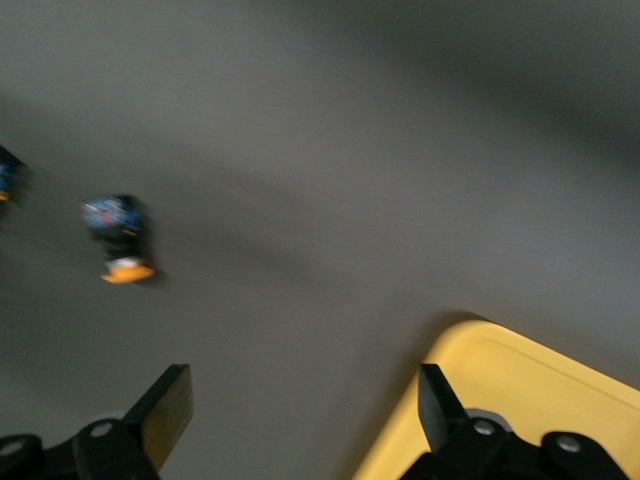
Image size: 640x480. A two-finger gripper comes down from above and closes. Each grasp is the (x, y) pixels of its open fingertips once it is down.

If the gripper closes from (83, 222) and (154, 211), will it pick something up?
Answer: Yes

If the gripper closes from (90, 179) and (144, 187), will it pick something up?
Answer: No

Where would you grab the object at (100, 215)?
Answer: [[85, 223], [155, 225]]

